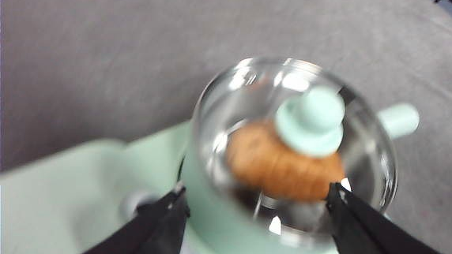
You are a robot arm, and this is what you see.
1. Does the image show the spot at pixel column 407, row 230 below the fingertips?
yes
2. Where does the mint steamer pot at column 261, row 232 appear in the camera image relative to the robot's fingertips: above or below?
below
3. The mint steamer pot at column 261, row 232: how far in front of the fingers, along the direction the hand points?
74 millimeters
